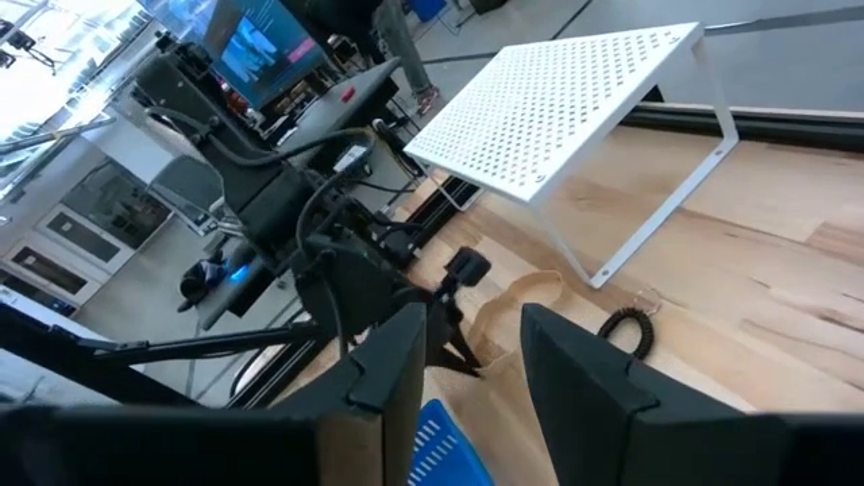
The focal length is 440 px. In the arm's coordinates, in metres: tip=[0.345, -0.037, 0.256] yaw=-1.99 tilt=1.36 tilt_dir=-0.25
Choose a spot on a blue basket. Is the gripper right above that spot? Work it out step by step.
Blue basket: pixel (446, 465)
Where the gripper would land: below the image
Offset right in the image: about -0.201 m
Offset up in the image: about 0.132 m
Image right, in the arm's axes = (cos(yaw), sin(yaw)) = (cos(-1.99), sin(-1.99)) = (-0.407, -0.913)
Image up, in the arm's axes = (-sin(yaw), cos(yaw)) = (0.913, -0.407)
Move = offset right * image right + offset up * image up = -0.201 * (-0.407, -0.913) + 0.132 * (0.913, -0.407) = (0.202, 0.130) m
New position = tip + move = (0.345, -0.037) + (0.202, 0.130) = (0.547, 0.093) m
Distance to move = sqrt(0.202^2 + 0.130^2) = 0.240 m
Lined up (within 0.02 m)? 0.240 >= 0.02, so no
